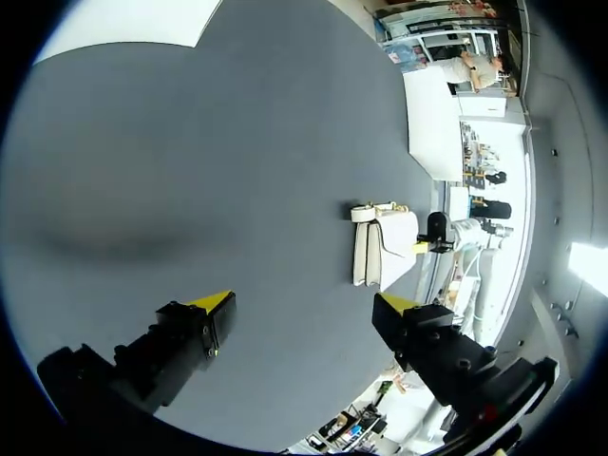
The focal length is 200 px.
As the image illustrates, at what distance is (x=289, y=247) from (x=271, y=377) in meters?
0.234

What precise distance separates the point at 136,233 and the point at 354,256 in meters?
0.334

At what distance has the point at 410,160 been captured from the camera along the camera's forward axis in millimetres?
532

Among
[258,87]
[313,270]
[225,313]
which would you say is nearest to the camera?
[225,313]

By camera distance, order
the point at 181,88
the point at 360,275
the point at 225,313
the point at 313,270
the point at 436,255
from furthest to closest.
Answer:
the point at 436,255 → the point at 360,275 → the point at 313,270 → the point at 181,88 → the point at 225,313

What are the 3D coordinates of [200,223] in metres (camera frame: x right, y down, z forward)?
(-0.102, -0.003, 0.182)

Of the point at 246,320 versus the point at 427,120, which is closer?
the point at 246,320

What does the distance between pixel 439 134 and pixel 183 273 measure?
0.651 metres

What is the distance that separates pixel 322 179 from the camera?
0.936 ft

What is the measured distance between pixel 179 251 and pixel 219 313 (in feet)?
0.391

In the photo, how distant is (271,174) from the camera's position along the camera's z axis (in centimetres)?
22.8

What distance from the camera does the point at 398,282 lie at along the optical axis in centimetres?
57.5

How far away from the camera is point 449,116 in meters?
0.434

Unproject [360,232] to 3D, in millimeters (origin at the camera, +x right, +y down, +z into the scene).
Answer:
(99, 11, 343)

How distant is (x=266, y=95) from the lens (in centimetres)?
20.4

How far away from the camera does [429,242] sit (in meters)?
0.460

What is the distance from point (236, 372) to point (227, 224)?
0.217 metres

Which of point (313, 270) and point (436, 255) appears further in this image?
point (436, 255)

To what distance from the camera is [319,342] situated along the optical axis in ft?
1.118

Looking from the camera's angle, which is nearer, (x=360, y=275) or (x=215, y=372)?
(x=215, y=372)

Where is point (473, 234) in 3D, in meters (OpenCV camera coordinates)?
(0.568, 0.027, 0.495)

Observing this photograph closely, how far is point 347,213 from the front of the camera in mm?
335

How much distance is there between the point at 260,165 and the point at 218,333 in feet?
0.600
